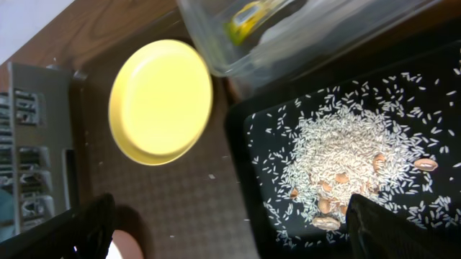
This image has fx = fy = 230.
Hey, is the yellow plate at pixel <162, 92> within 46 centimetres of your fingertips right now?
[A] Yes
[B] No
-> A
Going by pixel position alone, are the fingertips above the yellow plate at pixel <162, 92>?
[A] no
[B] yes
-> A
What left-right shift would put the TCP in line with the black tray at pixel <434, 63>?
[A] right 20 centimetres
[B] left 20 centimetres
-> A
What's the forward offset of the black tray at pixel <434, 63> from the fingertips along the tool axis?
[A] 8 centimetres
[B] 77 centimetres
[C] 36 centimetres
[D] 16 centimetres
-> D
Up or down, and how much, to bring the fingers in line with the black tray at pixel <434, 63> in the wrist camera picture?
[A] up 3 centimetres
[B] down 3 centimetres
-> A
